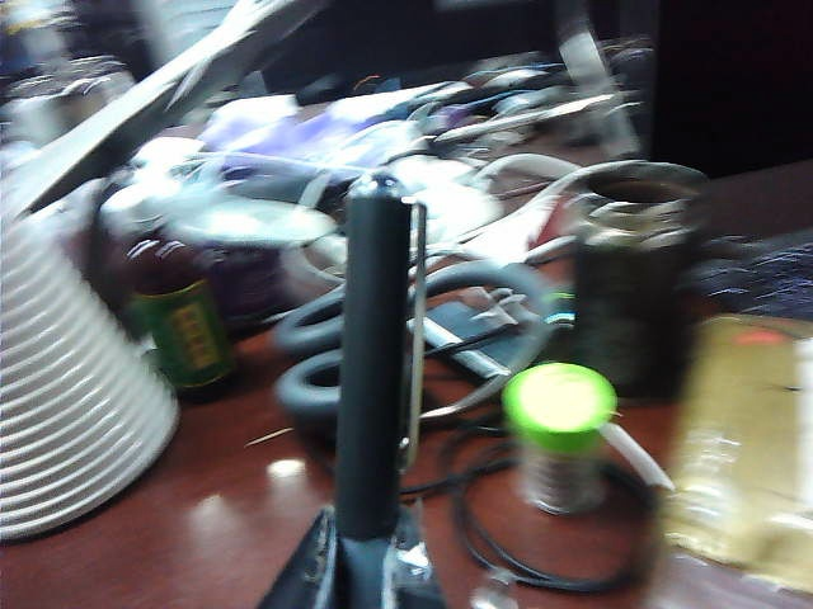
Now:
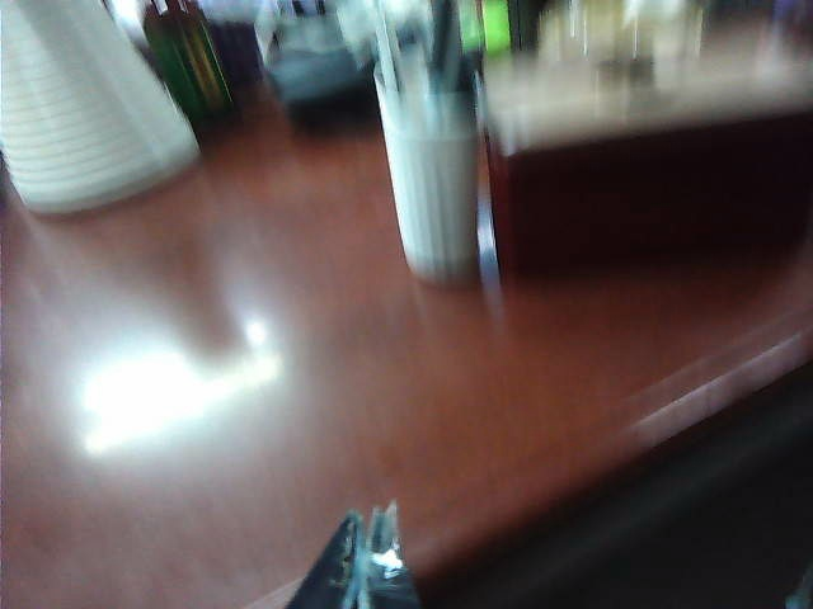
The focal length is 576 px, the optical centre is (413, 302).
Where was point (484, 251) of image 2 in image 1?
out of view
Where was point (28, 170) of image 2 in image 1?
out of view
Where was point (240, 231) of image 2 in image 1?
out of view
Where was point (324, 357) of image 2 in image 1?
out of view
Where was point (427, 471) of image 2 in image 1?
out of view
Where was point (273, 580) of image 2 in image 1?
out of view
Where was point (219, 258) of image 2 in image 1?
out of view
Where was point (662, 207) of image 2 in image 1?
out of view
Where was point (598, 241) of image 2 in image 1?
out of view
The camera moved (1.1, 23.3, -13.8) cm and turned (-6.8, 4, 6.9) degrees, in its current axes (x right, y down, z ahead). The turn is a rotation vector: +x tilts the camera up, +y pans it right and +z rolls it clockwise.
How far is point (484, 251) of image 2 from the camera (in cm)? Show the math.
In image 1: out of view, so can't triangulate
Depth by eye ≈ 34.7 cm
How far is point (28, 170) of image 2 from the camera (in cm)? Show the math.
In image 1: out of view, so can't triangulate
Depth by eye ≈ 50.6 cm
